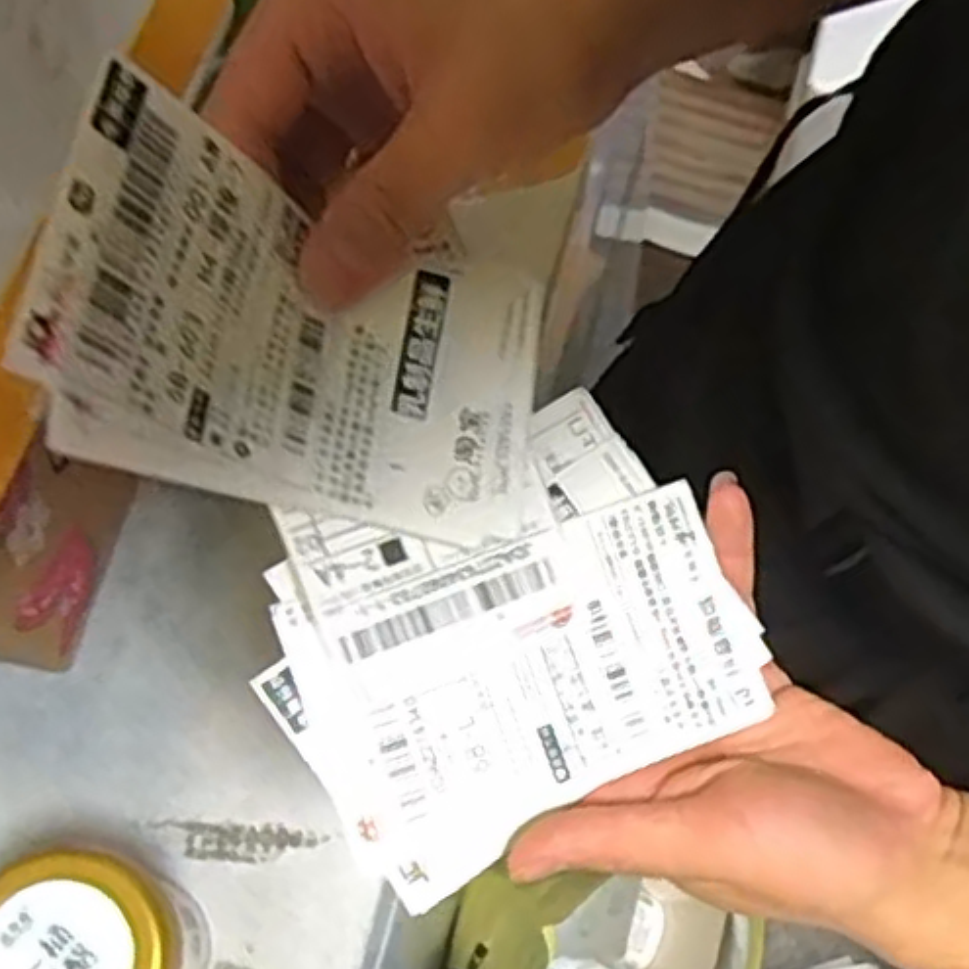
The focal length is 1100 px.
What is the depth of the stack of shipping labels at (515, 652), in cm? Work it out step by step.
Opposite edges: (293, 747), (700, 515)
Actual size ≈ 13.5 cm
Apparent size = √((700 − 293)² + (747 − 515)²) = 468 px
Depth = focal length × actual size ÷ apparent size = 1100 × 13.5 ÷ 468 = 31.7 cm
